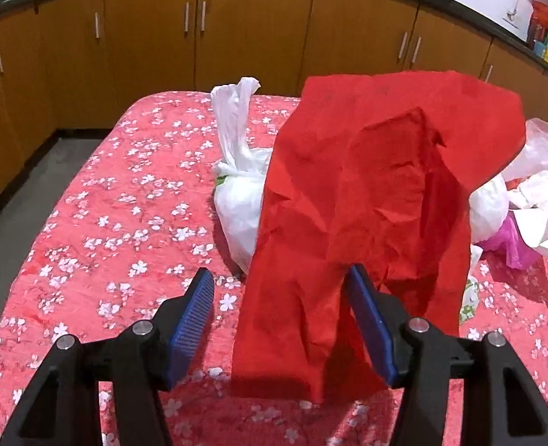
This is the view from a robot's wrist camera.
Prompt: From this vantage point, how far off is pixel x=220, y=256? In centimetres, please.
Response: The camera is 17.5 centimetres from pixel x=220, y=256.

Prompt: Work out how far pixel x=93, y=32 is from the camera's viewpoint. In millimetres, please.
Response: The camera is 711 millimetres from pixel x=93, y=32.

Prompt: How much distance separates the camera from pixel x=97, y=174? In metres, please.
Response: The depth is 0.213 metres.

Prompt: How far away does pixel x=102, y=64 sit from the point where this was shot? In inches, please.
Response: 32.1 inches, roughly.

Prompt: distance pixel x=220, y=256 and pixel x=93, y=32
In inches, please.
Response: About 44.2 inches.

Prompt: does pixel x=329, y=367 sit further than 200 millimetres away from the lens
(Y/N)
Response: N

